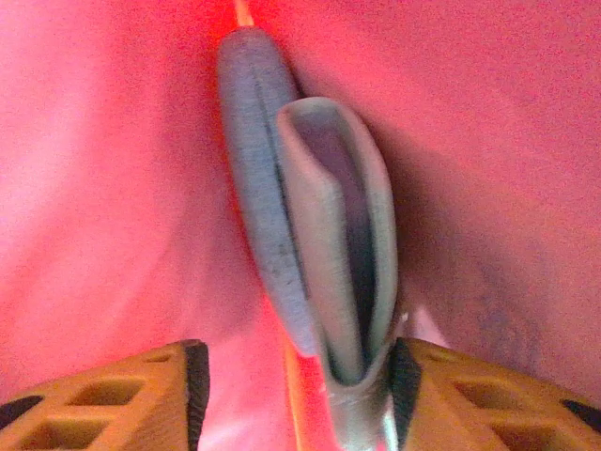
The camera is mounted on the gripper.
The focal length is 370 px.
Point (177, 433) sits 7.1 centimetres from the camera.
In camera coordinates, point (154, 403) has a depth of 6.2 centimetres.
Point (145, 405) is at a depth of 6.1 centimetres.
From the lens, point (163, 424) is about 6.5 centimetres away.
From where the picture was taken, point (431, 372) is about 7.2 centimetres away.
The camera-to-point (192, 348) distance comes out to 8.4 centimetres.
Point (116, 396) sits 7.3 centimetres from the camera.
